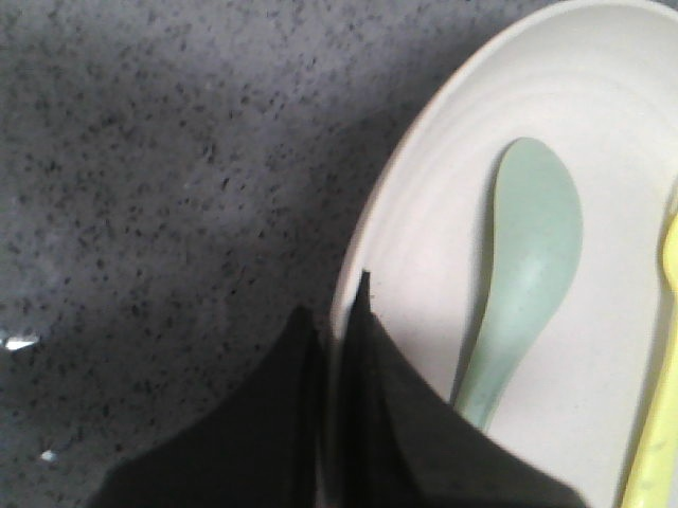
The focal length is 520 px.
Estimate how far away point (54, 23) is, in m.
0.148
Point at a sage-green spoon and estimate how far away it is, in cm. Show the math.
Position in the image: (537, 209)
Edge pixels: (507, 382), (550, 150)
Apparent size = √((550 − 507)² + (382 − 150)²) = 236 px
Physical size ≈ 8.3 cm
Distance = focal length × physical size / apparent size = 520 × 8.3 / 236 = 18.3 cm
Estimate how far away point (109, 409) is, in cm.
14.9
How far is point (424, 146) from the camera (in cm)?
14.9
